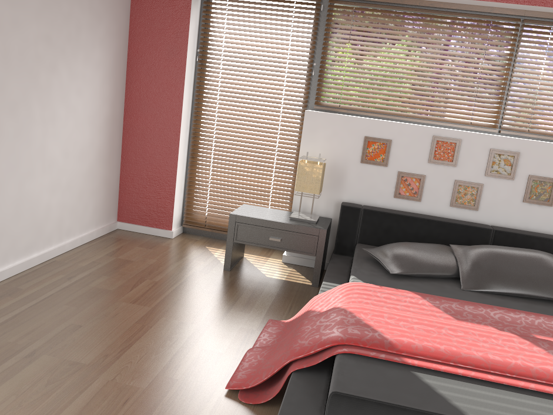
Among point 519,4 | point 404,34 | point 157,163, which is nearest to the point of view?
point 519,4

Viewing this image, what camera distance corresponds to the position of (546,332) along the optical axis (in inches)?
97.8

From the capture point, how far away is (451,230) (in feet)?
12.1

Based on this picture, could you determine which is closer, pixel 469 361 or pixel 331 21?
pixel 469 361

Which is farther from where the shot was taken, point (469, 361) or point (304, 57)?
point (304, 57)

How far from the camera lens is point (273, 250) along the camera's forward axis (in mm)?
4438

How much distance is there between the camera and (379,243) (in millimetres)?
3789

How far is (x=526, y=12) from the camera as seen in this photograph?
3.73 metres

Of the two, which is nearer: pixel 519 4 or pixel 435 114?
pixel 519 4

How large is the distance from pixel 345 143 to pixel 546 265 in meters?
1.59

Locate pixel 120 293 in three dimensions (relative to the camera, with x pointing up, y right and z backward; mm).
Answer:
(-519, -942, -3147)

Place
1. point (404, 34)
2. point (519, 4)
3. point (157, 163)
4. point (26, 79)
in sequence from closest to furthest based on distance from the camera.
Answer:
point (26, 79) < point (519, 4) < point (404, 34) < point (157, 163)

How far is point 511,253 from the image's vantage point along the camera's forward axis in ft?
10.4

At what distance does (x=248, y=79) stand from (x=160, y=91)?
28.0 inches

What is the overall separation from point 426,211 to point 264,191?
4.36 feet

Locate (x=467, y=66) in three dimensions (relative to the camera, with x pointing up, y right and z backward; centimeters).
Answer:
(107, 145, -395)

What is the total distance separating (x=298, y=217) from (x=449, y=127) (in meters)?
1.39

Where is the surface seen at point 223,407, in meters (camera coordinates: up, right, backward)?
(-0.82, -0.22, -2.14)

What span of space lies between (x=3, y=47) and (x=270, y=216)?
6.39ft

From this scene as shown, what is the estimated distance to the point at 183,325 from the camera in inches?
112

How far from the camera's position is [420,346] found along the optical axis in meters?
2.11

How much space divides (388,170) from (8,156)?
8.29 feet

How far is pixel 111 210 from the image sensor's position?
14.3ft
